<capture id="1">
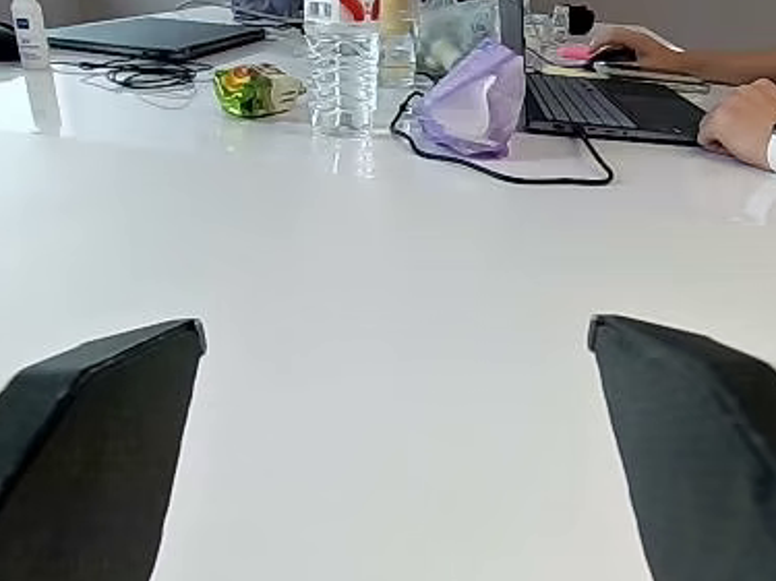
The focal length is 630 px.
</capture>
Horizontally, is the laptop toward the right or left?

right

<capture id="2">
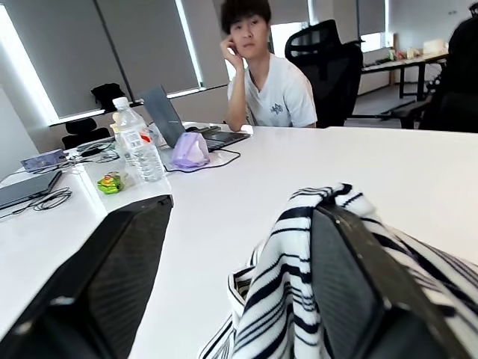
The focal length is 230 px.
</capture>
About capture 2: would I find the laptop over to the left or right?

left

